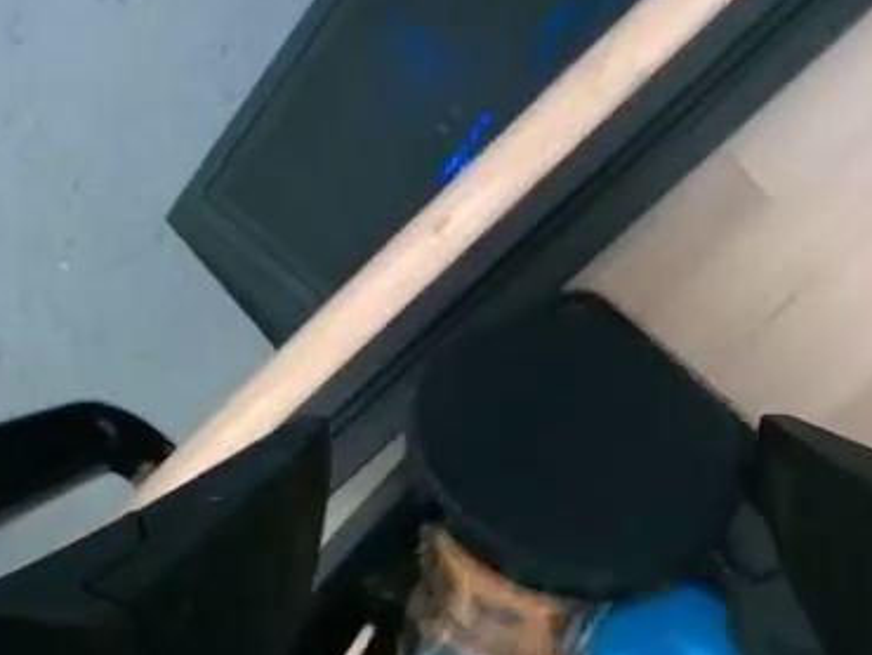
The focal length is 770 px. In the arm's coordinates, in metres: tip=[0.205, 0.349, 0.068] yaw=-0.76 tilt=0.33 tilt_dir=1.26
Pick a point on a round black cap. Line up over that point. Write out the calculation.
Round black cap: pixel (580, 444)
Where the gripper would land: (538, 441)
Gap right in the image ~ 0.006 m
Gap up in the image ~ 0.001 m
Image right, in the arm's axes = (cos(yaw), sin(yaw)) = (cos(-0.76), sin(-0.76)) = (0.725, -0.689)
Image up, in the arm's axes = (-sin(yaw), cos(yaw)) = (0.689, 0.725)
Move = gap right * image right + gap up * image up = 0.006 * (0.725, -0.689) + 0.001 * (0.689, 0.725) = (0.005, -0.003) m
Target = tip + move = (0.205, 0.349) + (0.005, -0.003) = (0.210, 0.346) m
Distance to move = sqrt(0.005**2 + (-0.003)**2) = 0.006 m
Lined up before moving (within 0.02 m)? 0.006 < 0.02, so yes
